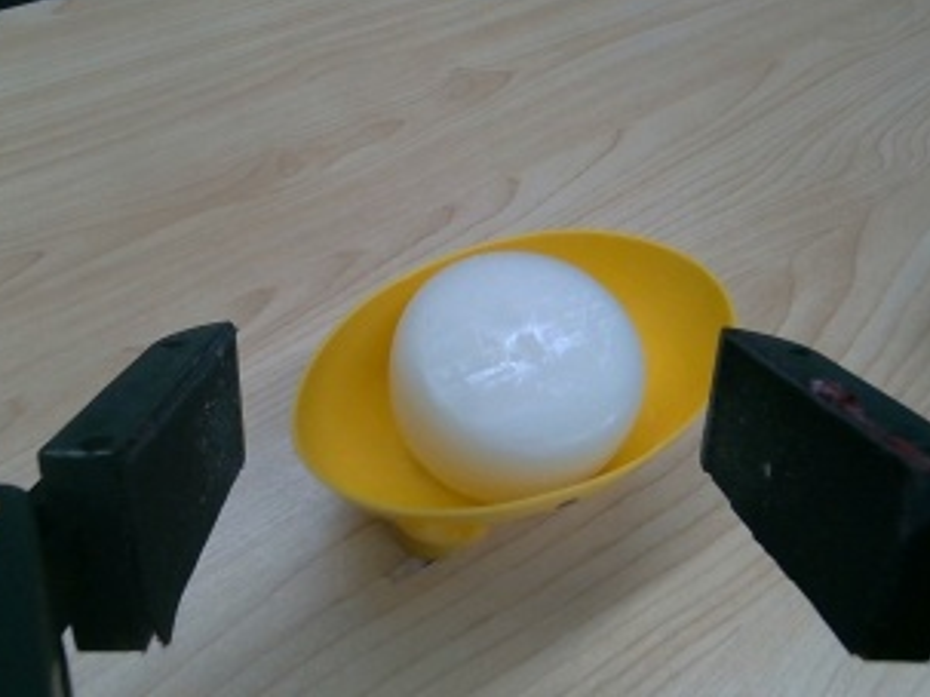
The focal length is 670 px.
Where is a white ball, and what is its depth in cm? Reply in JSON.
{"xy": [520, 351], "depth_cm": 16.4}
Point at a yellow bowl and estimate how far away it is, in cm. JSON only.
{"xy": [351, 446], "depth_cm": 17.5}
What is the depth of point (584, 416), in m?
0.158
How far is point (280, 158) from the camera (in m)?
0.293
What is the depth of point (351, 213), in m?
0.276
